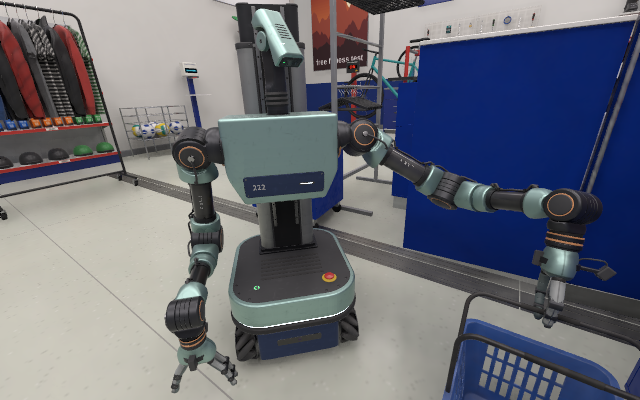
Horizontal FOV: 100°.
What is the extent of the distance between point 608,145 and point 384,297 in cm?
94.1

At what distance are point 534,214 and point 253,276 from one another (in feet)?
2.634

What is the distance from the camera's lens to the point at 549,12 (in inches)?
170.81

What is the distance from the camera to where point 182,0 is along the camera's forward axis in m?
4.641

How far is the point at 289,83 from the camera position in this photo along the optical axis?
33.73 inches

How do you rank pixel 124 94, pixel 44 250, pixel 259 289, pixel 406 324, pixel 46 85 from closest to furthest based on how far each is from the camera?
pixel 259 289
pixel 406 324
pixel 44 250
pixel 46 85
pixel 124 94

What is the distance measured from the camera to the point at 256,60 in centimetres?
81.8

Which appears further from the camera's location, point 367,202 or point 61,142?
point 61,142

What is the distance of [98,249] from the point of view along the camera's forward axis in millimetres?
1621

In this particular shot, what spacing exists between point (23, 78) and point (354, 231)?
8.811 ft

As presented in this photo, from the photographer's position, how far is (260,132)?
712mm

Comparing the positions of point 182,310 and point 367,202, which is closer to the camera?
point 182,310

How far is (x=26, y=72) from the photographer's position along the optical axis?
2013mm

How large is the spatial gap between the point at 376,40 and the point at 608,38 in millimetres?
5957

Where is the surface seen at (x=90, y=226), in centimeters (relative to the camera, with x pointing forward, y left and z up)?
(192.9, 163.7, -18.9)

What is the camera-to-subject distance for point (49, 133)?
3570mm

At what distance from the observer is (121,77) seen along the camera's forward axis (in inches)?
162.51

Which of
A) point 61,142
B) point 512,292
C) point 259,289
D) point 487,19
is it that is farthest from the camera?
point 487,19

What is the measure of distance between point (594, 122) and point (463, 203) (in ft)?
1.904

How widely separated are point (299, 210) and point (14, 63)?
255.3cm

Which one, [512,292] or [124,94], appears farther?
[124,94]

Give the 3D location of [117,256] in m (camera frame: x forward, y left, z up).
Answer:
(1.540, 1.153, -0.322)

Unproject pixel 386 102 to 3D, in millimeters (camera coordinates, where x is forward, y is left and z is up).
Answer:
(5510, -1355, 1987)
